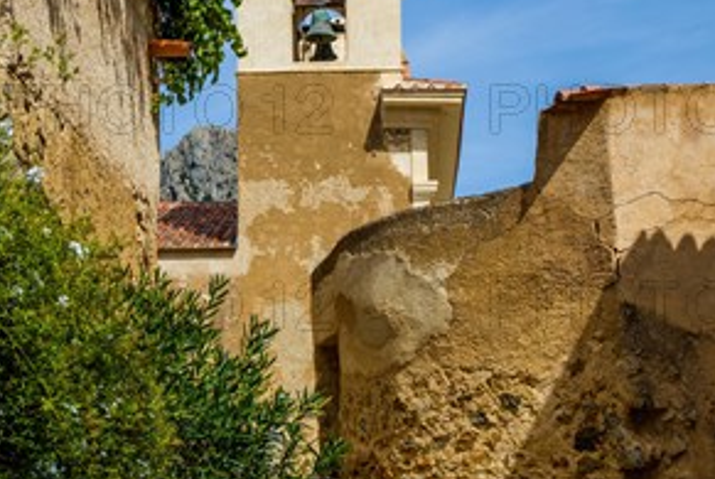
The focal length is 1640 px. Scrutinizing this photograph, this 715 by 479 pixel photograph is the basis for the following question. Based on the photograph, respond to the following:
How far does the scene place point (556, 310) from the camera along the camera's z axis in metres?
12.4

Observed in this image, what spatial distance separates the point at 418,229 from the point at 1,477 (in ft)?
24.1

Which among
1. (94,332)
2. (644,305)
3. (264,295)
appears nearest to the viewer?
(94,332)

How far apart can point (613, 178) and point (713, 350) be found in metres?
1.46

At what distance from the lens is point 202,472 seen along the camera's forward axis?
26.3ft

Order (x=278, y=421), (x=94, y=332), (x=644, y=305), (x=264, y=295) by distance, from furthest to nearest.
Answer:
(x=264, y=295) > (x=644, y=305) > (x=278, y=421) > (x=94, y=332)

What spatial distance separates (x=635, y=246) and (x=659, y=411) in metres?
1.20

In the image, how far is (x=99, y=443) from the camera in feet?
22.4

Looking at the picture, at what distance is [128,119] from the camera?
39.6ft

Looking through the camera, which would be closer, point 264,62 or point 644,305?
point 644,305

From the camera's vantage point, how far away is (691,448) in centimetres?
1177

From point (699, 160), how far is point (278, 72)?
46.0 feet

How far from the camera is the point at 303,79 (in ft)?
83.2

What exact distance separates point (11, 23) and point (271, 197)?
1593cm

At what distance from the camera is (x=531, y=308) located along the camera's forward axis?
1256cm

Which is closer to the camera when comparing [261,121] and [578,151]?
[578,151]

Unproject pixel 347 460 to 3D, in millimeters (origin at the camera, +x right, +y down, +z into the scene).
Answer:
(-88, 1895, 14157)

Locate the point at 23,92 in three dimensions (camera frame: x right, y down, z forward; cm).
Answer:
(-185, -82, 895)

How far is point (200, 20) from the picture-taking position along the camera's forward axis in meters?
12.8

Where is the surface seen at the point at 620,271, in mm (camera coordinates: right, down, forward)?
(1913, 230, 12149)

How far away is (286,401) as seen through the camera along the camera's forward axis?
28.0 ft

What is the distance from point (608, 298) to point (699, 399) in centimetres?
98
